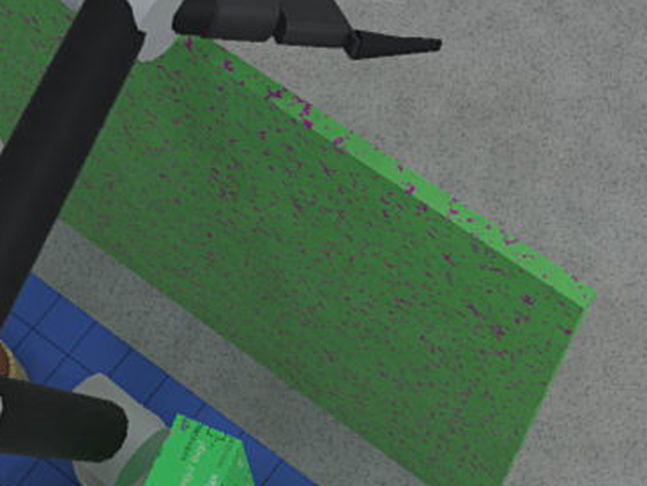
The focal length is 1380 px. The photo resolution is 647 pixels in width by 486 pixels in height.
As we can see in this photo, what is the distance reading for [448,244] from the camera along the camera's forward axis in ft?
4.335

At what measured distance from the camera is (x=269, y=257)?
1737mm

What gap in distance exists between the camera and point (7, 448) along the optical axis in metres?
1.054

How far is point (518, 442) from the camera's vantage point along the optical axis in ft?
5.531
